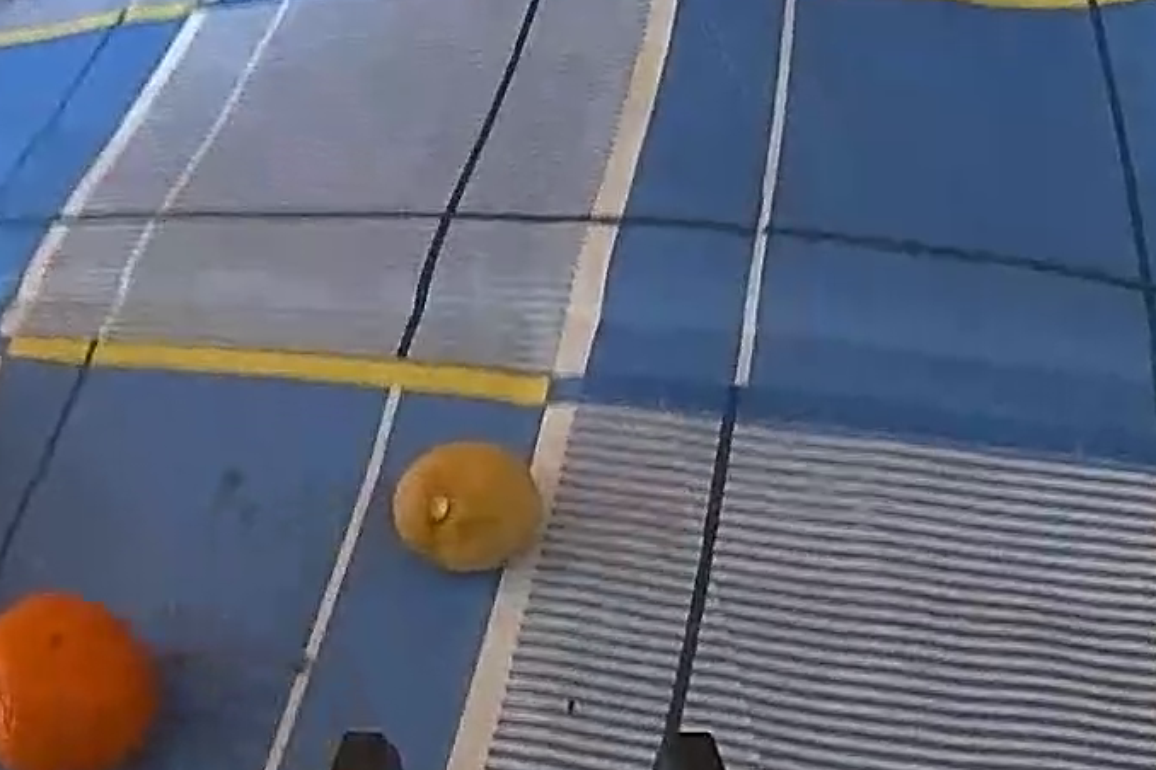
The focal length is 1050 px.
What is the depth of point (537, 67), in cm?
28.3
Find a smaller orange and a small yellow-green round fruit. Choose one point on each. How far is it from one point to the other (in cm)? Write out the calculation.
Smaller orange: at (58, 673), depth ~ 18.6 cm
Small yellow-green round fruit: at (466, 503), depth ~ 19.8 cm
Offset across the image ~ 8.5 cm
Depth offset = 19.8 - 18.6 = 1.2 cm
Straight-line distance = sqrt(offset across the image**2 + depth offset**2) = sqrt(8.5**2 + 1.2**2) = 8.6 cm
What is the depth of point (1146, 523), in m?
0.183
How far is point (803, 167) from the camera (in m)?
0.244
